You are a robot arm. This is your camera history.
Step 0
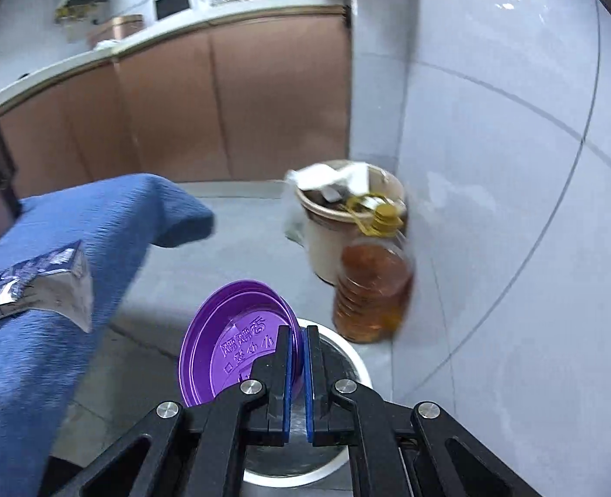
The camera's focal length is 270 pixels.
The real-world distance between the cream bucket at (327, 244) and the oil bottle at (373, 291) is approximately 185mm.
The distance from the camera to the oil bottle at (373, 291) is 503mm.
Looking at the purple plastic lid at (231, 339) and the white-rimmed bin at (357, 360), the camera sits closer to the purple plastic lid.
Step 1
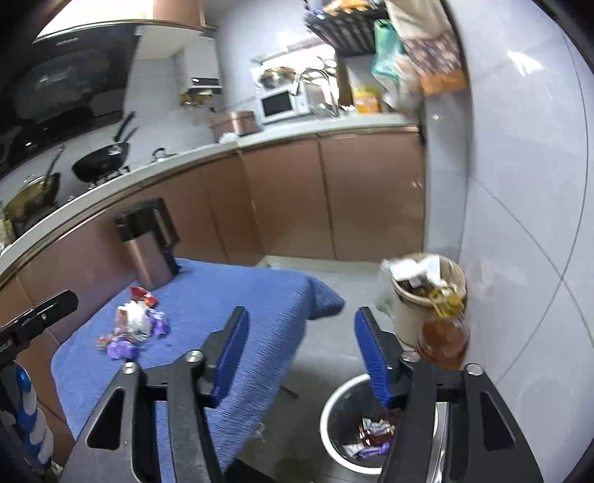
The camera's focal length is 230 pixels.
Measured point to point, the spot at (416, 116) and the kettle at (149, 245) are 996mm apart.
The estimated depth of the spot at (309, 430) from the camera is 560mm.
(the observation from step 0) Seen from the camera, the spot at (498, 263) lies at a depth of 216mm.
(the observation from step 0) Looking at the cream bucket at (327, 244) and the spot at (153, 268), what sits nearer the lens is the cream bucket at (327, 244).
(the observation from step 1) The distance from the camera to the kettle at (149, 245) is 528mm.
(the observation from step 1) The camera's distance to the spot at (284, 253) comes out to 1338mm.
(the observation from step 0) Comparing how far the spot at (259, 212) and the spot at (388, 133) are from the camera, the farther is the spot at (259, 212).
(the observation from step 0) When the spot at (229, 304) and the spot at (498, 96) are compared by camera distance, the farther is the spot at (498, 96).
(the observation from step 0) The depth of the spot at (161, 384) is 538mm.
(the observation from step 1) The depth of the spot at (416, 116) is 674mm.
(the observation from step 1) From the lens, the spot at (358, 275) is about 1213mm away.
